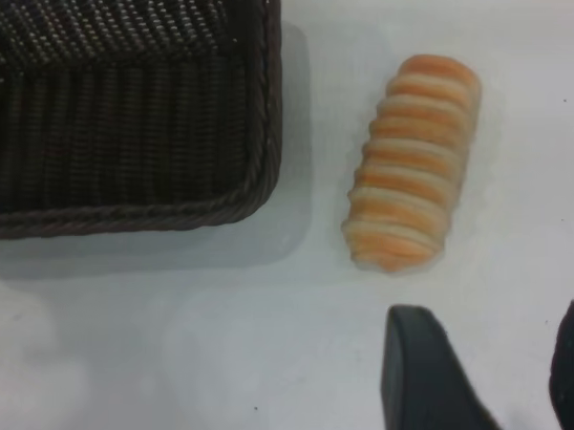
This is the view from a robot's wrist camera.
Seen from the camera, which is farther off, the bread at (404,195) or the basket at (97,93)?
The basket.
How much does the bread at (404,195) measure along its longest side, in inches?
5.6 inches.
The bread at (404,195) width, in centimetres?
6.1 centimetres.
